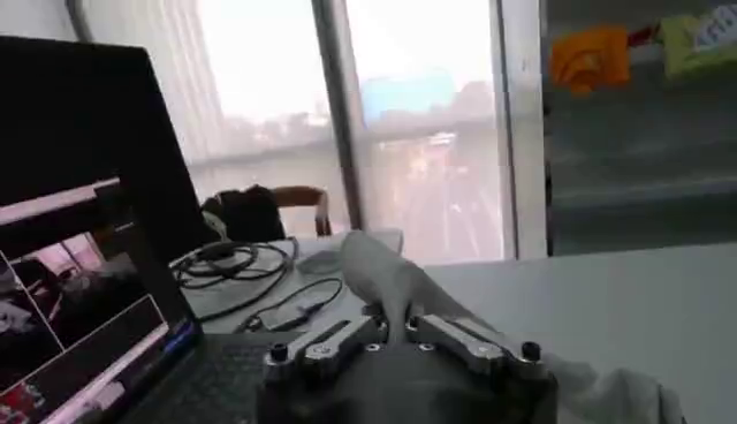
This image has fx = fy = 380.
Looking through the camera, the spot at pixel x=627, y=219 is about 4.6 ft away.
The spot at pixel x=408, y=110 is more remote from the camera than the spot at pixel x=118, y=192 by 4.0 ft.
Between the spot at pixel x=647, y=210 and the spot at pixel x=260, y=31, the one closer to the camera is the spot at pixel x=647, y=210.
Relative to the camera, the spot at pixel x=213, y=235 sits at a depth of 4.9 ft.
